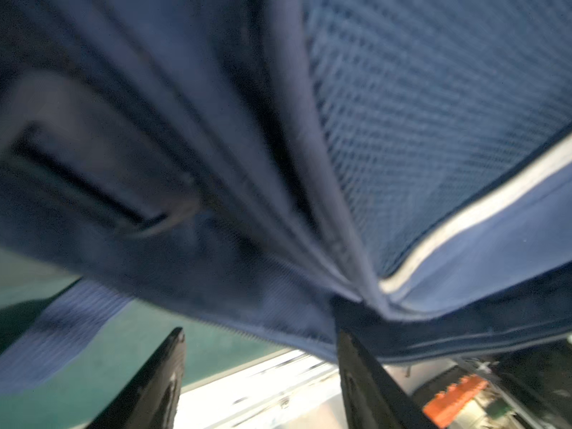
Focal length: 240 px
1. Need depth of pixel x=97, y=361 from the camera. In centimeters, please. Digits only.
11.5
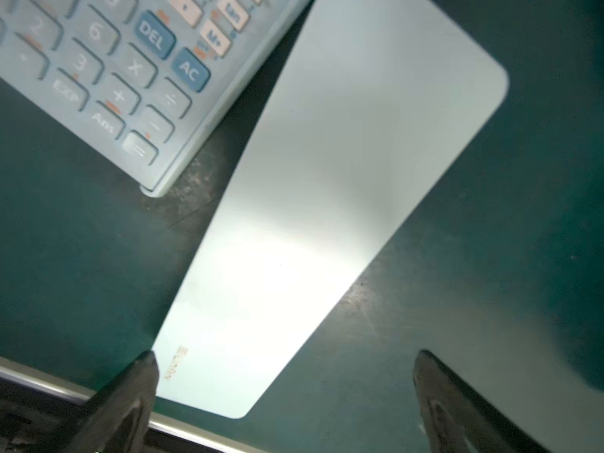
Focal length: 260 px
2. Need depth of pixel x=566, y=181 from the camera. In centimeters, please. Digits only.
12.3
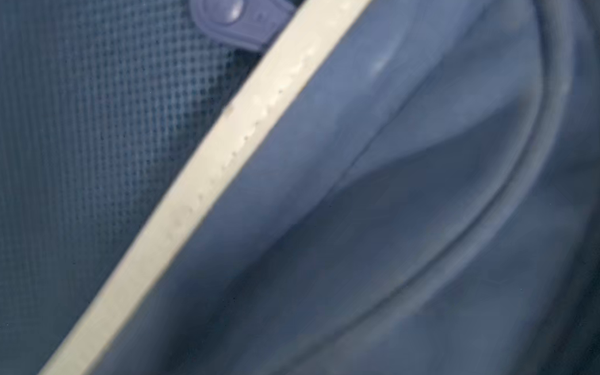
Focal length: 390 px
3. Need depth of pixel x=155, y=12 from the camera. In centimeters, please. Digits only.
7.2
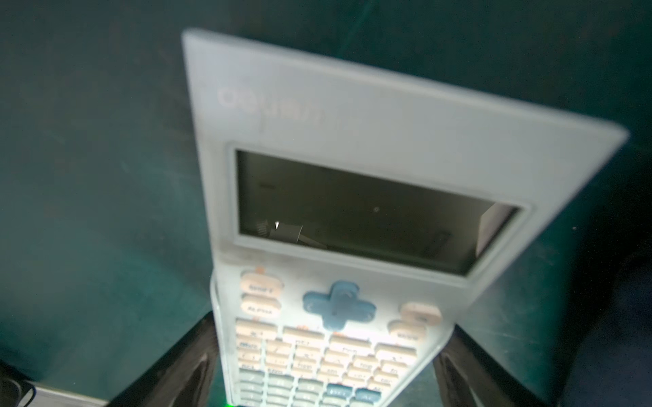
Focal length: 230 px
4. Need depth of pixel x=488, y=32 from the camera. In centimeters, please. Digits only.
4.3
